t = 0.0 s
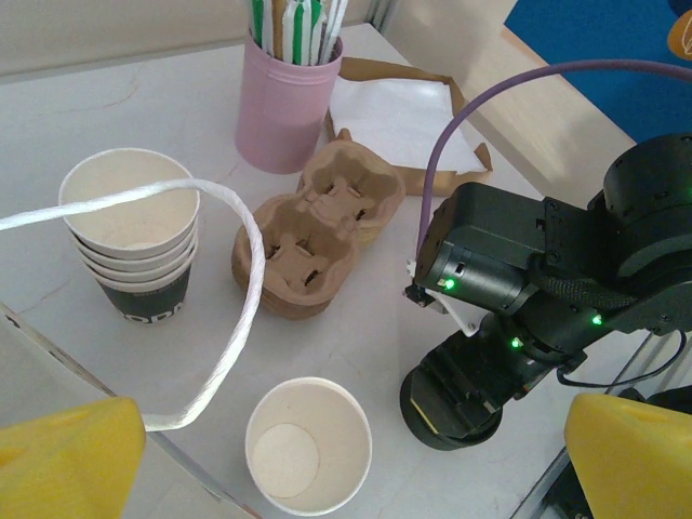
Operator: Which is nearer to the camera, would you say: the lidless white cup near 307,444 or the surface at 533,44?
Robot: the lidless white cup near 307,444
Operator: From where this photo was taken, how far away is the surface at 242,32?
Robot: 68 centimeters
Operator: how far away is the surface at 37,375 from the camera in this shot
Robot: 35 centimeters
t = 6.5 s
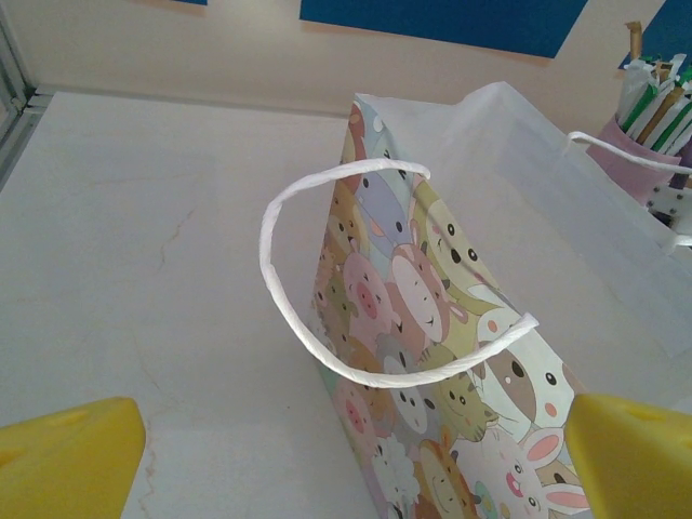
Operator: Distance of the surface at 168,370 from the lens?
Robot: 38 centimeters
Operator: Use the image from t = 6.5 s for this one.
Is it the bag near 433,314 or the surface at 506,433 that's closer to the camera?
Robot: the surface at 506,433
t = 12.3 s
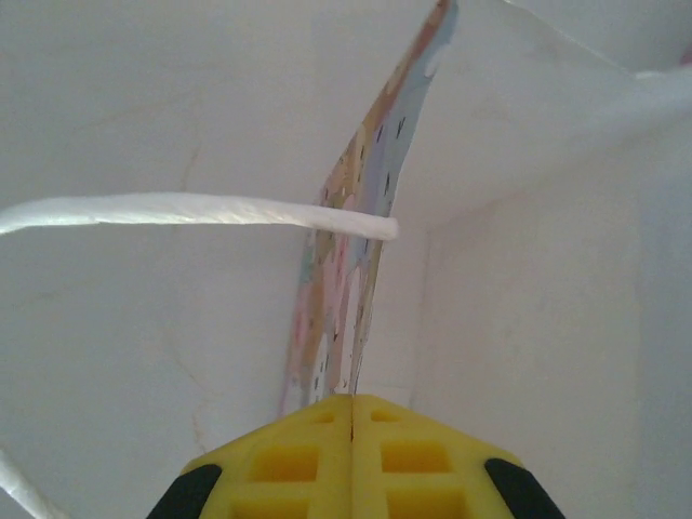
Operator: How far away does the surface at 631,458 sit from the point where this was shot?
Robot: 35 centimeters
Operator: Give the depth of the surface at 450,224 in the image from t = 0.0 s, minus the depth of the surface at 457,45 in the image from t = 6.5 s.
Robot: -42 centimeters
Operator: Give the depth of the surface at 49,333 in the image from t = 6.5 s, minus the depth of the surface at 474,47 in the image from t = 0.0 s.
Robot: -35 centimeters
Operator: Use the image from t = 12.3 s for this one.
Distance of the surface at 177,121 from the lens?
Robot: 42 centimeters
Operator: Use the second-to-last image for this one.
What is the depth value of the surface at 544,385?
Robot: 15 centimeters
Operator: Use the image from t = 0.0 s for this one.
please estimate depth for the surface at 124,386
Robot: 37 centimeters
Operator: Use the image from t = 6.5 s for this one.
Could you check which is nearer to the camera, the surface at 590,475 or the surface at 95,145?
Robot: the surface at 590,475
